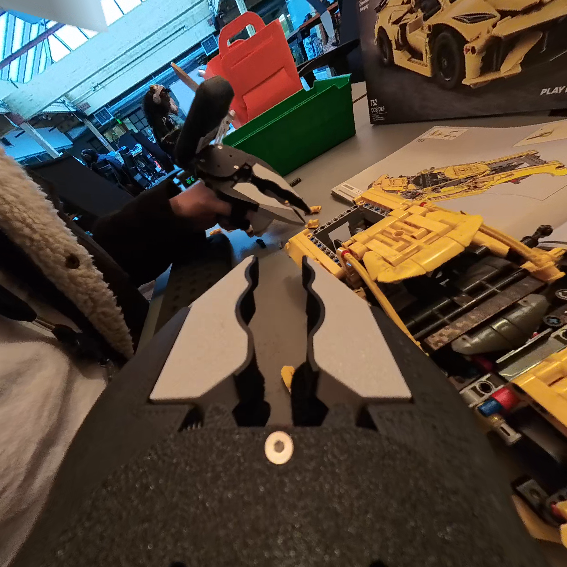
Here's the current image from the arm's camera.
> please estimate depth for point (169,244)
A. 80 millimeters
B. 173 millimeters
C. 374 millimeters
C
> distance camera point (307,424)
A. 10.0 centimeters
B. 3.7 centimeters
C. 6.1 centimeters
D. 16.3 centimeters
D
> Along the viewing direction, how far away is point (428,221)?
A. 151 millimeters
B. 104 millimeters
A
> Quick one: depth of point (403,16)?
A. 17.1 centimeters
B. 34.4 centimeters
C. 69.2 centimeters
B
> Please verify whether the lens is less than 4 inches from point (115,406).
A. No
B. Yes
B
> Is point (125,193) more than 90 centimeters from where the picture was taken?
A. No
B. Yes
B
